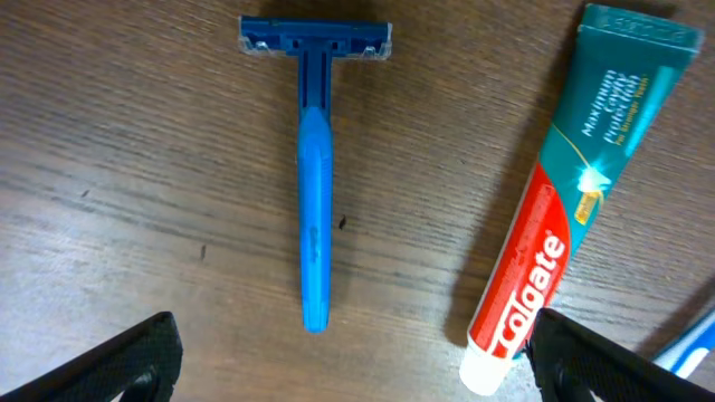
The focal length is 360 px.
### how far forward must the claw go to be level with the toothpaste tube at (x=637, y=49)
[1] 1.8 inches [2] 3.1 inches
1

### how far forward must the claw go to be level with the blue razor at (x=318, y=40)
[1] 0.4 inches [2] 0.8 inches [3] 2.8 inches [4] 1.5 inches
4

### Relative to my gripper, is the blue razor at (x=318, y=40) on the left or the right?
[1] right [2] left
2

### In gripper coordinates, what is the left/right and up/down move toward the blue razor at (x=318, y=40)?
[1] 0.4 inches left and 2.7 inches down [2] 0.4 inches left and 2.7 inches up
2

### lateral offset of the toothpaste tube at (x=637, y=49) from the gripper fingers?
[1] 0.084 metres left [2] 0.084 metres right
2

